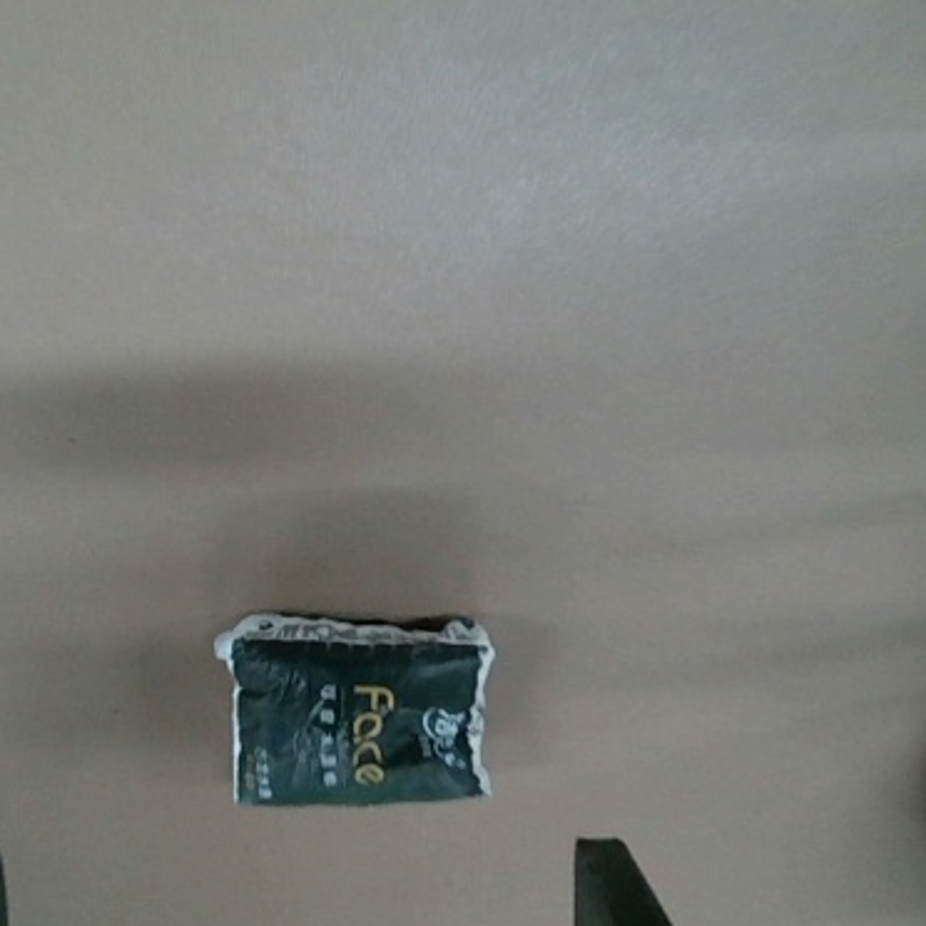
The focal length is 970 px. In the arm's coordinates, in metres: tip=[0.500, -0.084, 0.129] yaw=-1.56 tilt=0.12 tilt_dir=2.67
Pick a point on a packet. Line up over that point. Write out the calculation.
Packet: at (362, 710)
Going straight down, the gripper lands at: (334, 632)
Gap right in the image ≈ 0.009 m
Gap up in the image ≈ -0.020 m
Image right, in the arm's axes = (cos(yaw), sin(yaw)) = (cos(-1.56), sin(-1.56)) = (0.011, -1.000)
Image up, in the arm's axes = (-sin(yaw), cos(yaw)) = (1.000, 0.011)
Move = gap right × image right + gap up × image up = 0.009 × (0.011, -1.000) + (-0.020) × (1.000, 0.011) = (-0.020, -0.009) m
New position = tip + move = (0.500, -0.084) + (-0.020, -0.009) = (0.480, -0.093) m
Distance to move = √((-0.020)² + (-0.009)²) = 0.022 m
Lined up before the move (within 0.02 m)? 0.022 ≥ 0.02, so no
